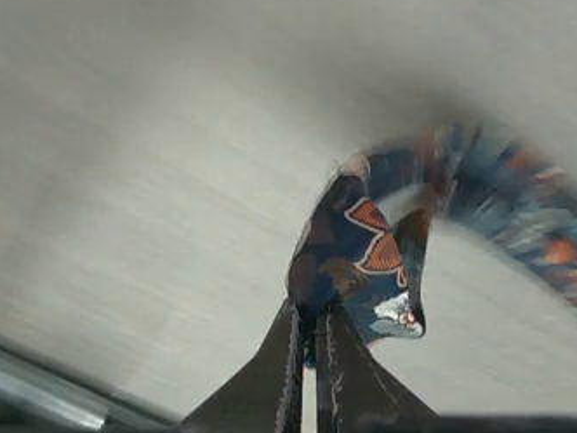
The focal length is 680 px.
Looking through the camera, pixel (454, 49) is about 372mm away.
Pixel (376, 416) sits 82mm from the camera.
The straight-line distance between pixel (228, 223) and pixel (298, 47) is 104mm.
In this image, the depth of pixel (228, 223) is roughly 389mm.
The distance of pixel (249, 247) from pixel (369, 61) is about 124mm.
